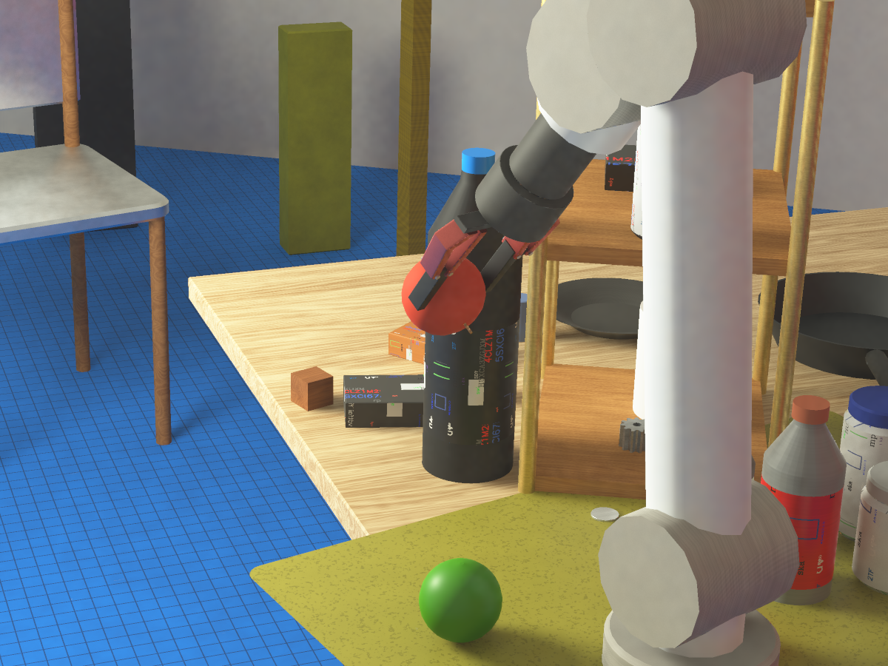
I need to know: is the bottle at (809,494) over 1 m from the camera?
=> Yes.
Depth reading at the box at (383,400)?
=> 1.83 m.
From where the camera sits, does the gear at (633,435) lie nearer than the spot at pixel (71,636)?
=> Yes.
